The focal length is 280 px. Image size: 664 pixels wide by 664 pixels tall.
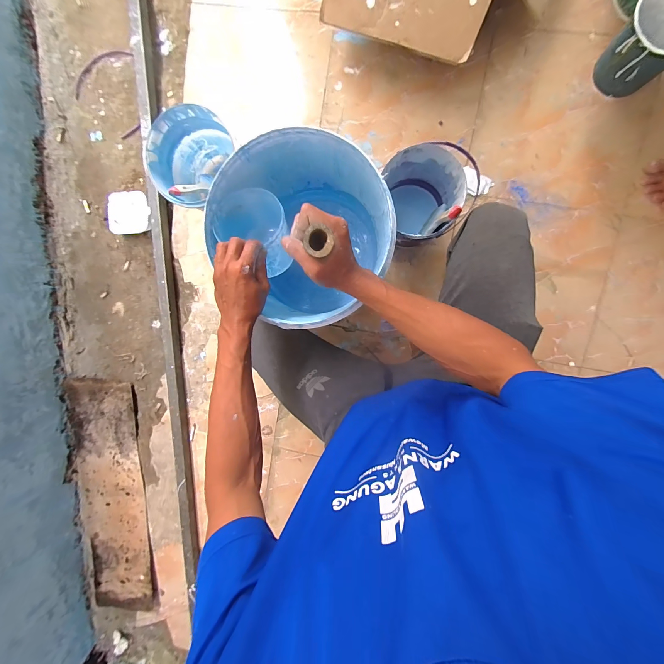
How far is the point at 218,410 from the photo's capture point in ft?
1.358

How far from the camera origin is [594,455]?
20.5 cm

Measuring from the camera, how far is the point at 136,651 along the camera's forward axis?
101.0 cm

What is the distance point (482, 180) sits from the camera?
0.748 metres

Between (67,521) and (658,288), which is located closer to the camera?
(658,288)

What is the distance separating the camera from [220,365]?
0.428 metres

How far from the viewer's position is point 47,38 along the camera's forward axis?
2.761ft

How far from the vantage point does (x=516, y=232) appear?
1.599ft

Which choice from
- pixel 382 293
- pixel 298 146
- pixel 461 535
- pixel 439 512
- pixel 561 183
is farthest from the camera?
pixel 561 183

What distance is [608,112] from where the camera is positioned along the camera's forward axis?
70.7cm

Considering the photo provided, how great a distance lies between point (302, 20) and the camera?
2.480 feet

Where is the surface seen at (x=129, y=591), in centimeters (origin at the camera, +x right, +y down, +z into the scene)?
(-67.8, 86.8, 94.6)

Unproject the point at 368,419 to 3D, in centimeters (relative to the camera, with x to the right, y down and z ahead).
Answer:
(5.9, 14.4, 46.6)

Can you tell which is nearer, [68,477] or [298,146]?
[298,146]

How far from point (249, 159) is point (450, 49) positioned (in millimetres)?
545

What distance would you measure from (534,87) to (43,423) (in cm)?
165.8

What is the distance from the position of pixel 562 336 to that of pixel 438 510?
0.775 m

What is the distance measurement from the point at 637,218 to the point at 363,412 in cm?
86.2

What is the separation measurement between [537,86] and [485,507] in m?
0.970

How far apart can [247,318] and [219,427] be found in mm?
162

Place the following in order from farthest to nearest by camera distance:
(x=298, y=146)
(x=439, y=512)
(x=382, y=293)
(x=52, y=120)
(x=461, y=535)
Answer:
(x=52, y=120) > (x=298, y=146) > (x=382, y=293) > (x=439, y=512) > (x=461, y=535)

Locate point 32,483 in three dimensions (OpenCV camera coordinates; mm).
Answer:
(-886, 449, 836)

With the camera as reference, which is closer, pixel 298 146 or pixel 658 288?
pixel 298 146
